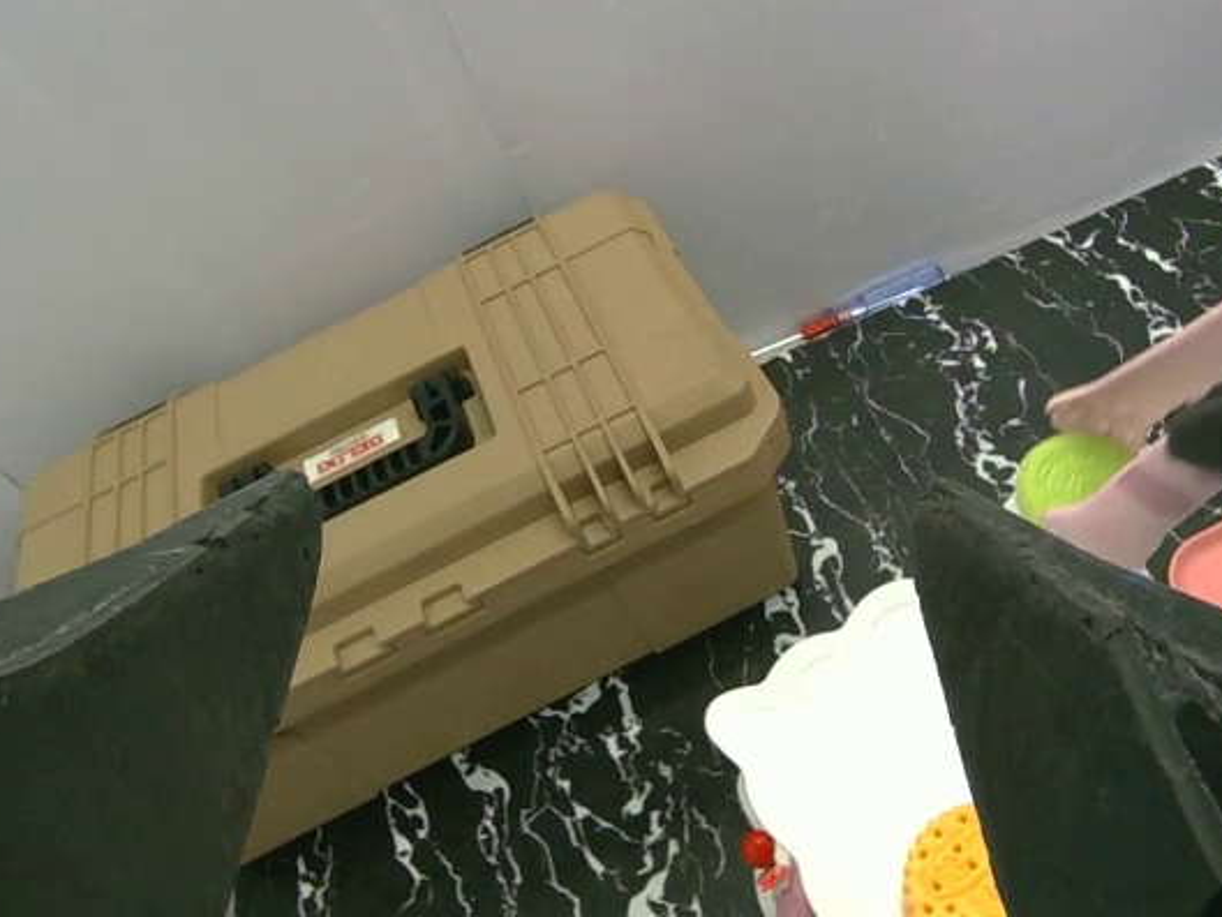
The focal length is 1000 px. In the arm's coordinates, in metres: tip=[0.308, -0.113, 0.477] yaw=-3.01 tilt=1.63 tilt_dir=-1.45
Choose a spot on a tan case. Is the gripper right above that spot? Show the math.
Tan case: at (541, 557)
Going straight down, the gripper lands at: (816, 886)
Offset right in the image ≈ -0.126 m
Offset up in the image ≈ 0.183 m
Image right, in the arm's axes = (cos(yaw), sin(yaw)) = (cos(-3.01), sin(-3.01)) = (-0.991, -0.131)
Image up, in the arm's axes = (-sin(yaw), cos(yaw)) = (0.131, -0.991)
Move = offset right · image right + offset up · image up = -0.126 · (-0.991, -0.131) + 0.183 · (0.131, -0.991) = (0.149, -0.165) m
New position = tip + move = (0.308, -0.113) + (0.149, -0.165) = (0.457, -0.278) m
Length of the move = √(0.149² + (-0.165)²) = 0.222 m
Lined up (within 0.02 m)? 0.222 ≥ 0.02, so no
